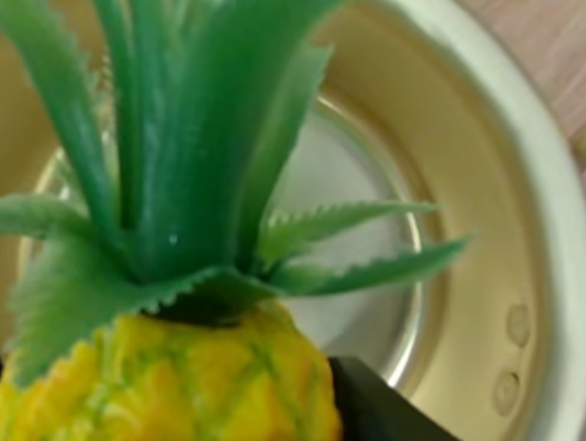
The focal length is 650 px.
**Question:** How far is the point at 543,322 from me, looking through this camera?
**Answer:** 13.3 cm.

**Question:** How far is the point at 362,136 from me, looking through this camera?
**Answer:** 20.0 cm.

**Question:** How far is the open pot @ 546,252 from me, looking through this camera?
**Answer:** 13.2 cm.

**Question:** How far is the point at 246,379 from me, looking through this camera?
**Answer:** 8.7 cm.

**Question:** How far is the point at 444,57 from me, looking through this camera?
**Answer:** 13.4 cm.

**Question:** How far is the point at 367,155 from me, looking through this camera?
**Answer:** 20.1 cm.

